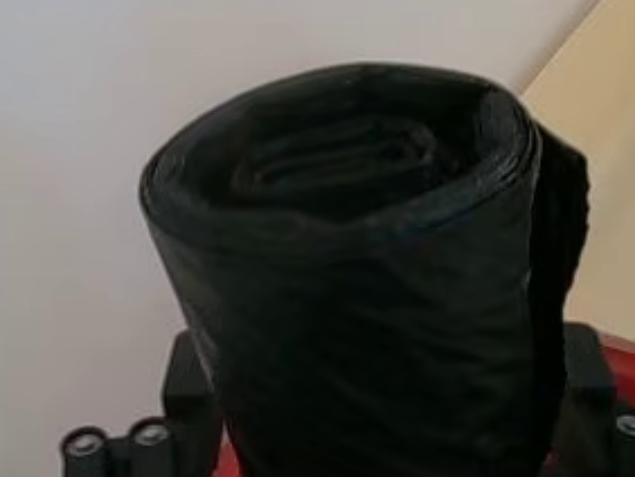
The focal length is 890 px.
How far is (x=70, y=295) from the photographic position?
27.5 cm

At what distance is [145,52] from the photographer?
0.28 m

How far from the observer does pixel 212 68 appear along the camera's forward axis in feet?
0.99

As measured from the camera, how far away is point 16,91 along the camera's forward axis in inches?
9.87

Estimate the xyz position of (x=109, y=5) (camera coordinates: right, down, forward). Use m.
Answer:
(-0.062, -0.069, 0.268)

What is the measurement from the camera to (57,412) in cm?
27.7

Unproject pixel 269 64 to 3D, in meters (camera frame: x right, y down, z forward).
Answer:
(-0.017, -0.062, 0.321)

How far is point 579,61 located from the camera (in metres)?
0.46

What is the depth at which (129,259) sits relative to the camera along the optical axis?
289 millimetres

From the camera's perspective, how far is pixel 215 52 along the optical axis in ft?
0.99

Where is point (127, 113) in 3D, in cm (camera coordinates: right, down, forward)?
(-5.9, -3.9, 28.0)

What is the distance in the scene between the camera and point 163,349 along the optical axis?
1.004ft
